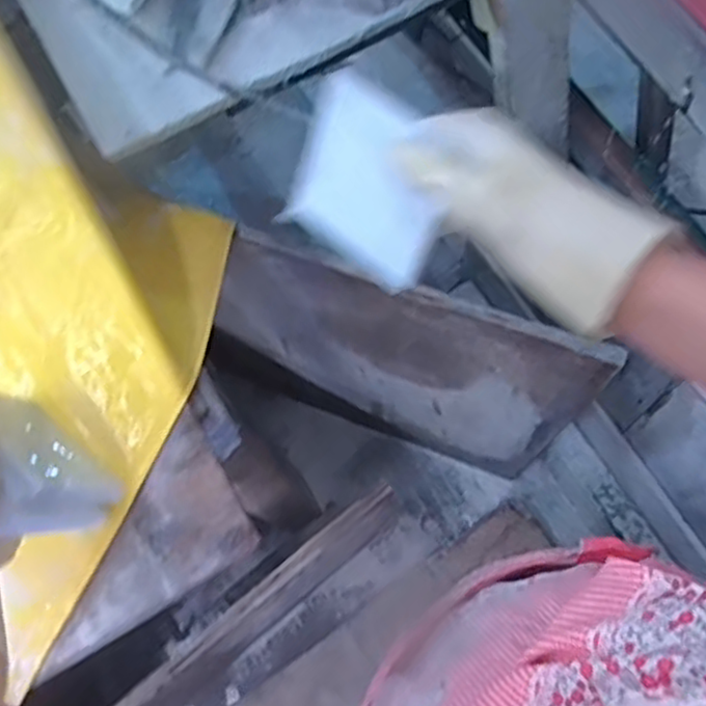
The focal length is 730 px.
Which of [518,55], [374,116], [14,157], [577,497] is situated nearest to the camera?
[374,116]

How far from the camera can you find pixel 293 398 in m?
1.336

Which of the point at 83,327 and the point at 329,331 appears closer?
the point at 83,327

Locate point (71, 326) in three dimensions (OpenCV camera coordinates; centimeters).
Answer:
(-20.2, -1.9, 52.3)

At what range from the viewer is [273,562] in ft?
3.879

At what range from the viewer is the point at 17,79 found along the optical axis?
1.977 feet

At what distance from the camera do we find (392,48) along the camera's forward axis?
1.443 metres

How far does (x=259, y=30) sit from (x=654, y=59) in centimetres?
36.7

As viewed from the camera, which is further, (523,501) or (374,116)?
(523,501)

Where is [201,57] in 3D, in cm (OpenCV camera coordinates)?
(-13.7, -26.7, 65.7)

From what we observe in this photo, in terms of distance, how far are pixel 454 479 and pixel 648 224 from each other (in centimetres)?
94.5

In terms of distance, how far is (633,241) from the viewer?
0.363 meters

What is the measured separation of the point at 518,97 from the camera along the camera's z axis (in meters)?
0.753

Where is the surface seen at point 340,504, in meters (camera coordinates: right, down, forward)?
(-0.022, 0.258, 1.243)

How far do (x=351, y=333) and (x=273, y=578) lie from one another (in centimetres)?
29.4

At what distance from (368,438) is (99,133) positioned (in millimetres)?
826

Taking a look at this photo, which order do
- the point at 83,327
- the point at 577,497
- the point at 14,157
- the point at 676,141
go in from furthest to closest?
1. the point at 577,497
2. the point at 676,141
3. the point at 14,157
4. the point at 83,327

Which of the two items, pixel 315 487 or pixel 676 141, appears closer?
pixel 676 141

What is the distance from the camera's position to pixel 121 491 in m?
0.482

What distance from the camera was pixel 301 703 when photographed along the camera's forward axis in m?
1.152

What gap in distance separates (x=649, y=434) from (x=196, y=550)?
633mm

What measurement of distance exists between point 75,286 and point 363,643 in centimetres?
83.5

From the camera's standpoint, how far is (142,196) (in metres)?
0.750
